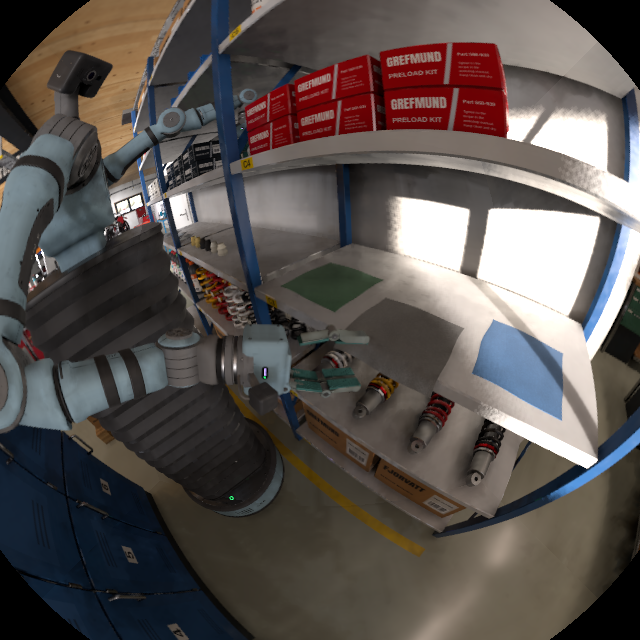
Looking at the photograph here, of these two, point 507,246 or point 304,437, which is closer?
point 507,246

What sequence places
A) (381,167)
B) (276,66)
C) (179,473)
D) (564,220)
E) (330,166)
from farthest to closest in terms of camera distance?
(330,166), (381,167), (179,473), (276,66), (564,220)

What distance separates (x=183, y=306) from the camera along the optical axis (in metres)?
0.449

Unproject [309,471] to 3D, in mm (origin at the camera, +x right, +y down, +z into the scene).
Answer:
(-54, 772, 1040)

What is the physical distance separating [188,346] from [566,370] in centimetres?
65.9

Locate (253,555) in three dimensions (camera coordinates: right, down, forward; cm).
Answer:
(-30.2, 106.8, 66.6)

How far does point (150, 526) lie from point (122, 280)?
1103mm

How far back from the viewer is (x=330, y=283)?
619 mm

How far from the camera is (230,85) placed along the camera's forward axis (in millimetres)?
330

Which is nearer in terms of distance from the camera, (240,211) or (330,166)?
(240,211)

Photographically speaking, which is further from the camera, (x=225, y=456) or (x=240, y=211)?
(x=225, y=456)

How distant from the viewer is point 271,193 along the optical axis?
43.22 inches

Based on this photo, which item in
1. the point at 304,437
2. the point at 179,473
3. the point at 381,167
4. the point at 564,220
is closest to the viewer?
the point at 564,220

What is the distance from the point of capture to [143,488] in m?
0.866

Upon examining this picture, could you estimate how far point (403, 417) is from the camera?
2.230ft

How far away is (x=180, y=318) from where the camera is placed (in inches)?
17.32

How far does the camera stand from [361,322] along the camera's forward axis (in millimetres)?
472

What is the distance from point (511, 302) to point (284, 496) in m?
1.222

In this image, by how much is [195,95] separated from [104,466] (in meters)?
1.501

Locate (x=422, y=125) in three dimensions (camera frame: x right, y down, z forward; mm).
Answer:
(127, -241, 205)

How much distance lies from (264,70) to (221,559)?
6.144 ft

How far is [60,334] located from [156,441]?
358mm

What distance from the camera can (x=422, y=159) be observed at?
28.7 centimetres
